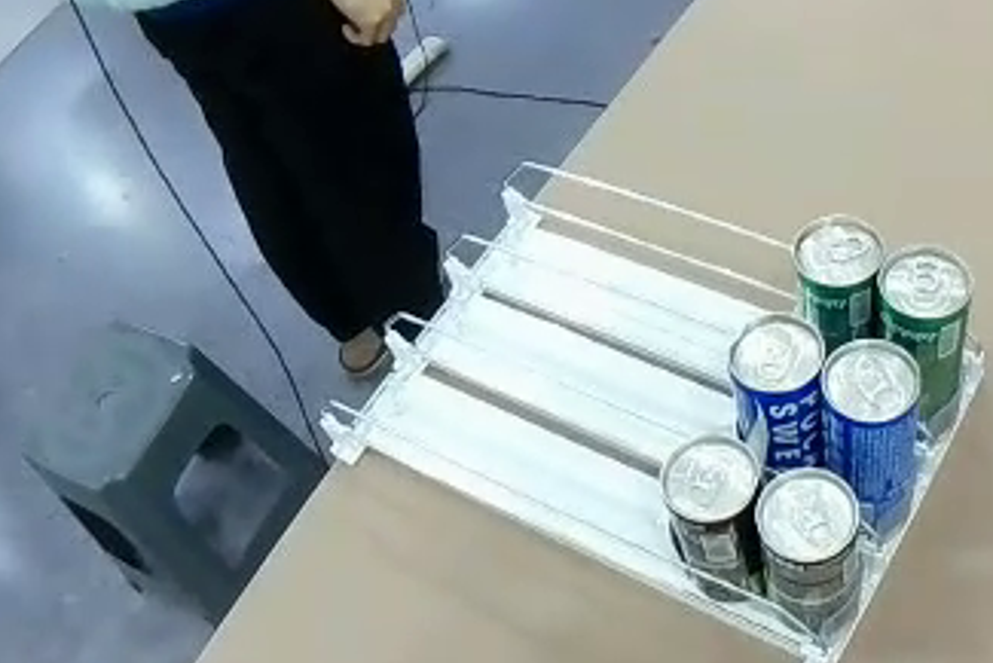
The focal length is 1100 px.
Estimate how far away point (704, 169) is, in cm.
83.6
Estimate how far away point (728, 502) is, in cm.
55.7
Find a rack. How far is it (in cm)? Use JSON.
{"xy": [572, 355], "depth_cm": 76.4}
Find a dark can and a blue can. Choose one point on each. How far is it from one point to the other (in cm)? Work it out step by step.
Dark can: at (774, 355), depth ≈ 57.6 cm
Blue can: at (872, 380), depth ≈ 55.8 cm
Gap across the image ≈ 5.1 cm
Depth gap = 57.6 − 55.8 = 1.8 cm
Straight-line distance = √(gap across the image² + depth gap²) = √(5.1² + 1.8²) = 5.4 cm
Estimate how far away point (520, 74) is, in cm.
228.6
